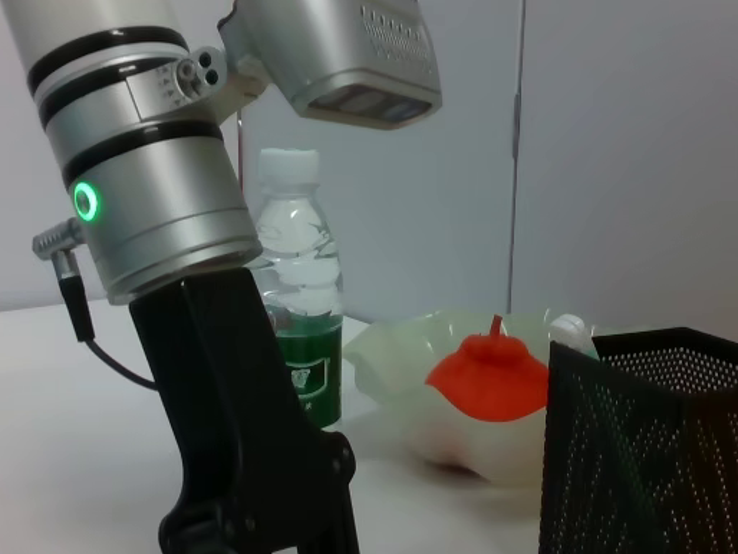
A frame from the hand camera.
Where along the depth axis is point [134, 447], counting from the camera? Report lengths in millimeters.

roughly 522 millimeters

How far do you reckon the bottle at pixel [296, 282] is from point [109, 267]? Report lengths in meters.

roughly 0.195 meters

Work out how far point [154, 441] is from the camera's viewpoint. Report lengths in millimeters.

roughly 533 millimeters

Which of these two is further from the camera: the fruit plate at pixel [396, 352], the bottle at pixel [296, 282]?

the fruit plate

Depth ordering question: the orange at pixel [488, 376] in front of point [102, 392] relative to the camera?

yes

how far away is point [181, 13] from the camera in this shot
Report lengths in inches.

roughly 36.0 inches

